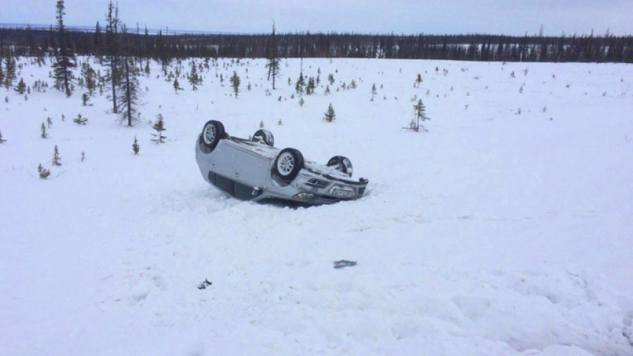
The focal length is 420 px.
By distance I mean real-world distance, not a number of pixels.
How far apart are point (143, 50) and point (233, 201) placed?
3811 cm

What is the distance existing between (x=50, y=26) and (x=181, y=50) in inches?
614

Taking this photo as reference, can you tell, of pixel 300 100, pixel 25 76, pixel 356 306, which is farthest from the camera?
pixel 25 76

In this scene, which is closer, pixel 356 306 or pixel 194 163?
pixel 356 306

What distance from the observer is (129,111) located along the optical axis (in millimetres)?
18033

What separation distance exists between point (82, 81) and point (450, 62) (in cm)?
2573

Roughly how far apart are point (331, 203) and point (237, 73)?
24.8 meters

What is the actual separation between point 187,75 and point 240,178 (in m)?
23.3

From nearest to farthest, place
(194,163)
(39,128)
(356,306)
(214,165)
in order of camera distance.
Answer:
1. (356,306)
2. (214,165)
3. (194,163)
4. (39,128)

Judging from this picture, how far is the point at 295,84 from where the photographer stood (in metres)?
27.1

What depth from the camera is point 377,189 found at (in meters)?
8.84

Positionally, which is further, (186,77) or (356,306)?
(186,77)

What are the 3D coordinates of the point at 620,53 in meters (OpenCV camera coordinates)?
(28.49, -11.63, 38.87)

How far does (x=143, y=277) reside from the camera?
524cm

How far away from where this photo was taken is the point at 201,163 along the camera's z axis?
8670 mm

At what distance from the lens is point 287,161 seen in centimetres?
761

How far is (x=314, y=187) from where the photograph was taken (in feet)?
25.1

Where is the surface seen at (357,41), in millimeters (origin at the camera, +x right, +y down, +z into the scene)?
(7110, -23631, 72188)

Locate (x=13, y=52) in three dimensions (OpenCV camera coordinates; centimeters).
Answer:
(-2868, -1191, 3950)

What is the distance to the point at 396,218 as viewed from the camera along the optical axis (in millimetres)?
6689

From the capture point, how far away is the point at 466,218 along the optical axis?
6.34 metres

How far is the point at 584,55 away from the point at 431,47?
2250 cm

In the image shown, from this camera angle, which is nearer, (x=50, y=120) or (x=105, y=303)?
(x=105, y=303)
